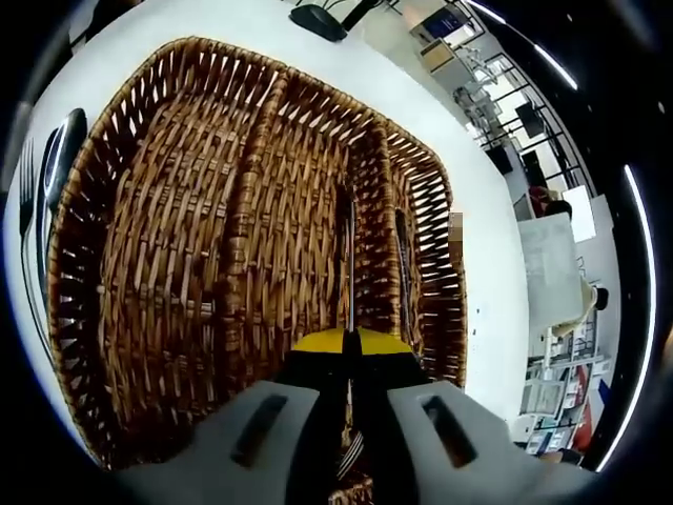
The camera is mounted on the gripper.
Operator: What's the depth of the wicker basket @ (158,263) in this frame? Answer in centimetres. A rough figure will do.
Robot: 8
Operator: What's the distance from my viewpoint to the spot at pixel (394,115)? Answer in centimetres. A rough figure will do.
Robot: 27
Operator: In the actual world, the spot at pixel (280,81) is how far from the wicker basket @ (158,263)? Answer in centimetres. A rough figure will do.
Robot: 12
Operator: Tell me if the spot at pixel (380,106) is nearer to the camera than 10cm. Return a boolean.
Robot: false
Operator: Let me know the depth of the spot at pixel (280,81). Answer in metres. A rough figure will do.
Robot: 0.11
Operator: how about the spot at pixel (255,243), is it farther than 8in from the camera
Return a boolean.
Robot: false
